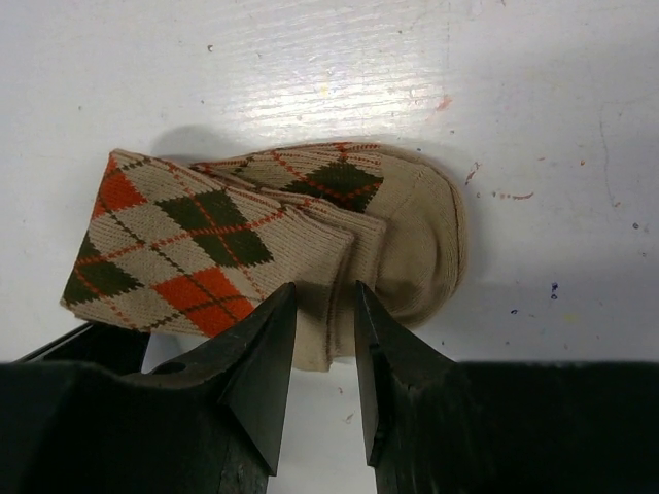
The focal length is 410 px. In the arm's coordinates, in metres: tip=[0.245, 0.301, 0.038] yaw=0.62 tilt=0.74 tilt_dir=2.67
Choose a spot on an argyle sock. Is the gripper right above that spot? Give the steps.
Argyle sock: at (183, 249)
Going straight down, the gripper lands at: (326, 292)
Offset right in the picture ≈ -0.063 m
Offset up in the picture ≈ 0.012 m
Picture right, in the arm's axes = (cos(yaw), sin(yaw)) = (cos(0.62), sin(0.62)) = (0.814, 0.581)
Picture up, in the arm's axes = (-sin(yaw), cos(yaw)) = (-0.581, 0.814)
Move = offset right · picture right + offset up · picture up = -0.063 · (0.814, 0.581) + 0.012 · (-0.581, 0.814) = (-0.058, -0.027) m
New position = tip + move = (0.245, 0.301) + (-0.058, -0.027) = (0.187, 0.274) m
Length of the move = √((-0.058)² + (-0.027)²) = 0.064 m
Lined up (within 0.02 m)? 0.064 ≥ 0.02, so no
